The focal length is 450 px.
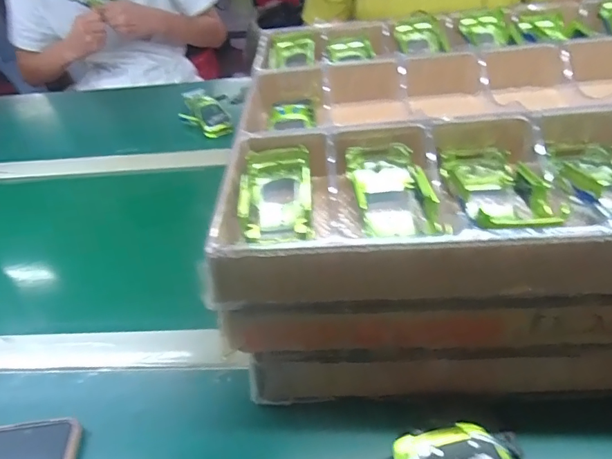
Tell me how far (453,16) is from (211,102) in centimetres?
39.4

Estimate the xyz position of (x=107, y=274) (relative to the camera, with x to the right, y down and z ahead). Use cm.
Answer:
(-46.3, 10.6, 102.8)

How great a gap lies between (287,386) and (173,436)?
101 millimetres

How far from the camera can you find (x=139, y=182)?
1045 millimetres

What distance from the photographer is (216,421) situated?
0.36m

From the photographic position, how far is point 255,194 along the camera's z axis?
384 mm

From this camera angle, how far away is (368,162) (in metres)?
0.39

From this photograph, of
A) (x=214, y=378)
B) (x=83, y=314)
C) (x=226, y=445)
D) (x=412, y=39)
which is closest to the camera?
(x=226, y=445)

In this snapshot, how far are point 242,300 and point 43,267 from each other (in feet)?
2.54

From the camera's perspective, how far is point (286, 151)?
396 mm

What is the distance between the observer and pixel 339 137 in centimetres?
39.0

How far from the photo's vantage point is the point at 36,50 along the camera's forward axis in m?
1.11

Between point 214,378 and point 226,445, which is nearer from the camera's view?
point 226,445

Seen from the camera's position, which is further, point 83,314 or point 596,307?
point 83,314

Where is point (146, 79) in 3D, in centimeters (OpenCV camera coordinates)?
(-41.2, -39.0, 115.0)

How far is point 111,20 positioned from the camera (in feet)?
3.27

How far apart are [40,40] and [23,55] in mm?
57

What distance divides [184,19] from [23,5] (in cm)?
37.8

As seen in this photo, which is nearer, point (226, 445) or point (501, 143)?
point (226, 445)

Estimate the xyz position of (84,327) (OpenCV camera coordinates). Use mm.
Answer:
(-491, 216, 972)

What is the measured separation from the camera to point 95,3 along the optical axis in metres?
1.00

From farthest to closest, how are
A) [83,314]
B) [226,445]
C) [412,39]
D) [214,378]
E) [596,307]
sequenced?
[83,314]
[412,39]
[214,378]
[226,445]
[596,307]

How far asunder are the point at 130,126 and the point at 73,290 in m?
0.43
